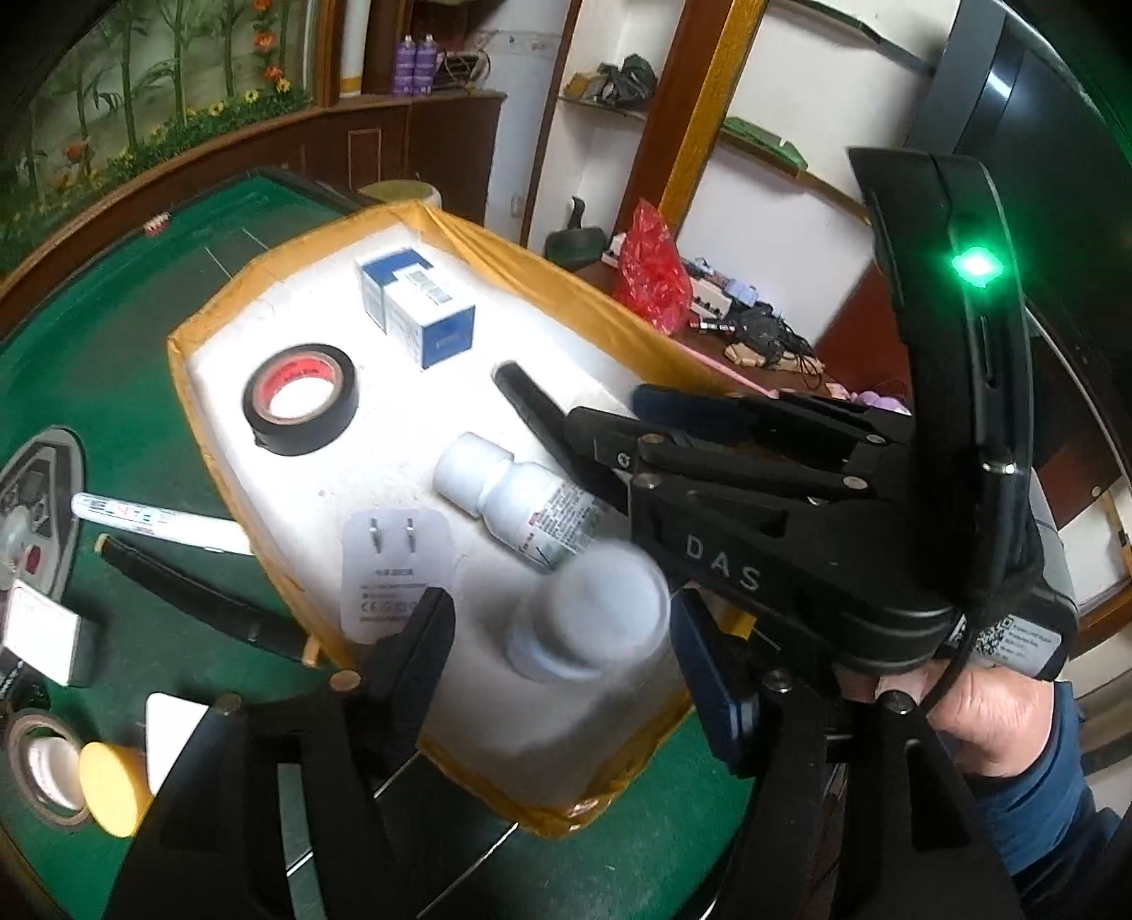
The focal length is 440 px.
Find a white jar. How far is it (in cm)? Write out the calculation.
Pixel: (548, 519)
Opposite edges: (493, 534), (538, 465)
Span in the image = √((538 - 493)² + (534 - 465)²) = 82 px
Real span ≈ 3.2 cm
Depth = focal length × real span / span in the image = 440 × 3.2 / 82 = 17.2 cm
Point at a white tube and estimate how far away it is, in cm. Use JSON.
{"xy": [194, 529], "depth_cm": 14.3}
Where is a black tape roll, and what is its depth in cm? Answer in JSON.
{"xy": [296, 436], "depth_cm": 17.1}
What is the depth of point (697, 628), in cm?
9.5
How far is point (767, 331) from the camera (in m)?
0.975
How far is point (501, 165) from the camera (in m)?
1.291
